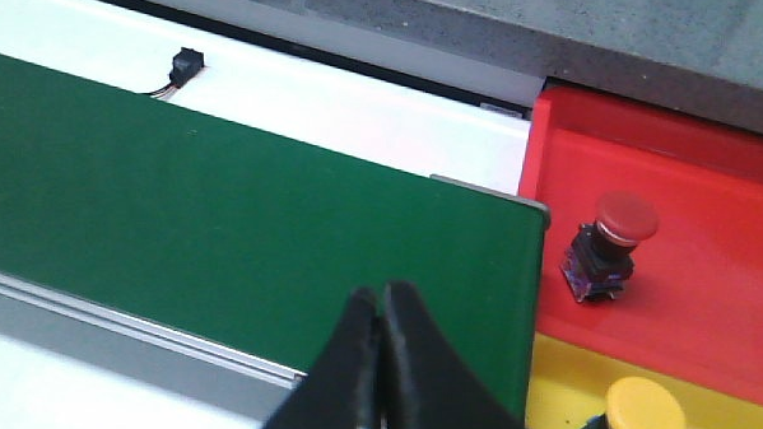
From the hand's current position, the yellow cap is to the right.
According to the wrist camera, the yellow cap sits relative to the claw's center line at 5.7 in down.
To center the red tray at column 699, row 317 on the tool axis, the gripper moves 8.5 in to the right and 7.0 in down.
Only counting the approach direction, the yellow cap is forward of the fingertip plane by 5.5 in.
